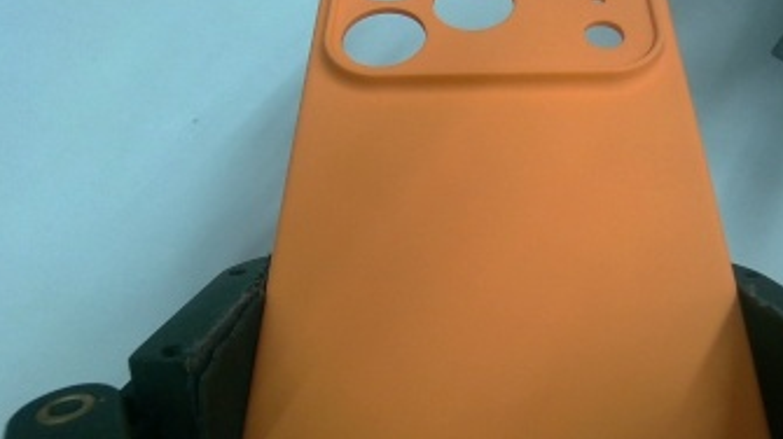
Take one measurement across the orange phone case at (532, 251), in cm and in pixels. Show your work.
True span ~ 6.9 cm
Endpoints: (275, 250), (724, 252)
Apparent span = sqrt((724 - 275)**2 + (252 - 250)**2) = 449 px
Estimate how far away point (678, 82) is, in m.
0.09
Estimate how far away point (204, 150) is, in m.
0.16
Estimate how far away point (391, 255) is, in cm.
7.7
